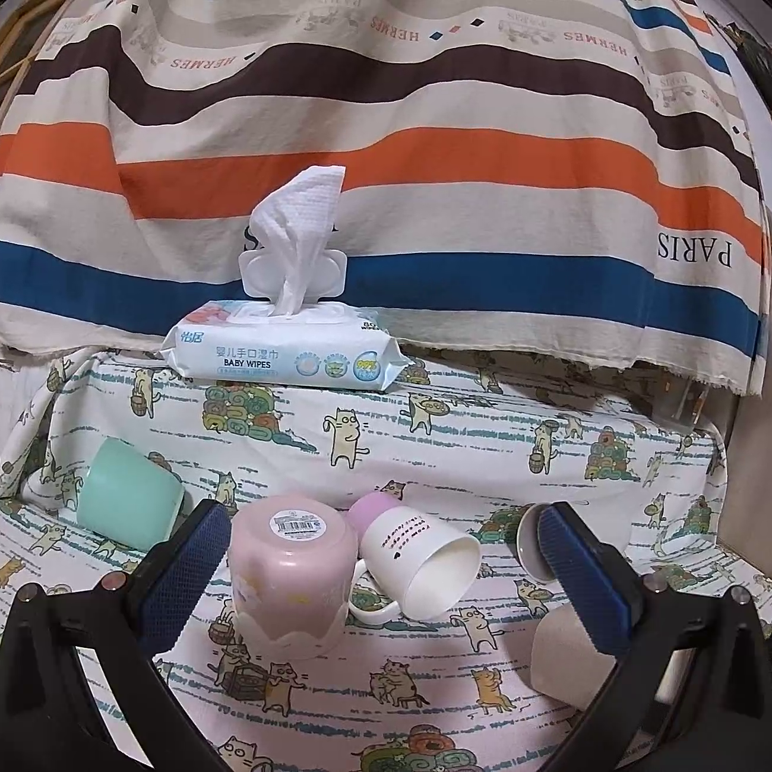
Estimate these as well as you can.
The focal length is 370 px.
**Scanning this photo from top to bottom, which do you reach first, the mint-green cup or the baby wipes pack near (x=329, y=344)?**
the baby wipes pack

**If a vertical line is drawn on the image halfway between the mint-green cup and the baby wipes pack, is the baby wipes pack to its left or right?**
right

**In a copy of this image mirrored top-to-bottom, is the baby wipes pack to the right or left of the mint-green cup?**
right

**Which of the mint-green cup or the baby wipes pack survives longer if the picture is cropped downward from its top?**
the mint-green cup

